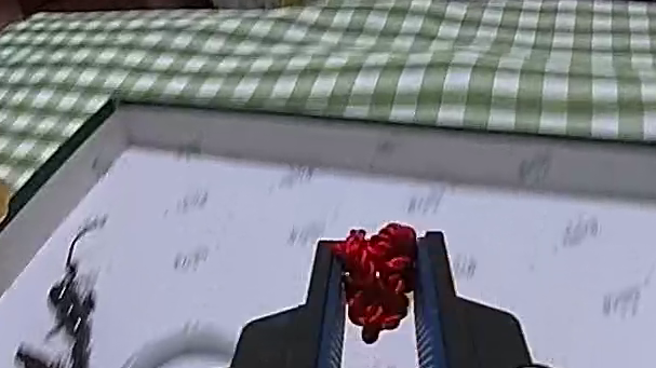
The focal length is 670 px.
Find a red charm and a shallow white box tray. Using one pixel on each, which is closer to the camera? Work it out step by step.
Red charm: pixel (376, 264), depth ≈ 12.3 cm
Shallow white box tray: pixel (202, 212), depth ≈ 33.8 cm
Compare the depths: 12.3 < 33.8
Closer to the camera: red charm
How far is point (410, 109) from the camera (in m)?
0.382
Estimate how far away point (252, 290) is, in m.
0.289
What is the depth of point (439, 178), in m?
0.330
